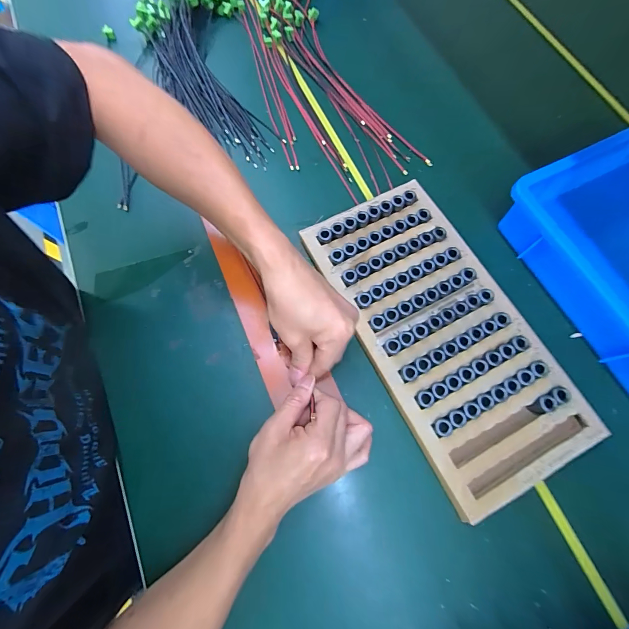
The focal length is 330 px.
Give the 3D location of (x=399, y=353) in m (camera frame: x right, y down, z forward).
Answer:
(0.094, 0.043, 0.369)

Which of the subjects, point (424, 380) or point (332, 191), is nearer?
point (424, 380)

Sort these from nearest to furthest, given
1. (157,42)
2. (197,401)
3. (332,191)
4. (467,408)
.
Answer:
1. (467,408)
2. (197,401)
3. (332,191)
4. (157,42)

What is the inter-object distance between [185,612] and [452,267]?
419mm

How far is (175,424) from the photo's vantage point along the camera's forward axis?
384 mm

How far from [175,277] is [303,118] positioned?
30.5 cm

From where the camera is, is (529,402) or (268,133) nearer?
(529,402)

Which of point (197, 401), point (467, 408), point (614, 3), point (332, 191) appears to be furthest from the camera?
point (614, 3)

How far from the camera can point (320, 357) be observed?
1.061ft

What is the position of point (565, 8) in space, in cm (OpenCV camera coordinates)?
(71.2, -86.8, 94.6)

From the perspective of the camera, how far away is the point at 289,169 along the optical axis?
47.6cm

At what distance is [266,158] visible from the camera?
0.483m

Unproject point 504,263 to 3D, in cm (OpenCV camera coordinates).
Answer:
(24.9, -6.6, 43.6)

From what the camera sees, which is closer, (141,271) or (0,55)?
(0,55)

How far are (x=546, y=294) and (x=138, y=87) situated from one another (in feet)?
1.596

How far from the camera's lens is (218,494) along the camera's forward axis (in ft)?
1.144

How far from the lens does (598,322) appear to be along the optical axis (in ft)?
1.246

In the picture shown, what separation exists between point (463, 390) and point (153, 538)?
0.348 meters

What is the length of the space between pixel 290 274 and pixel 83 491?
0.825 ft

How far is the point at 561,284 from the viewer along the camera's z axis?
1.310ft

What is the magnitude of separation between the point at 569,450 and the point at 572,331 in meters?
0.145

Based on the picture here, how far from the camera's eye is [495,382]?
0.351 m

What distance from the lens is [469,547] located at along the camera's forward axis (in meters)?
0.333
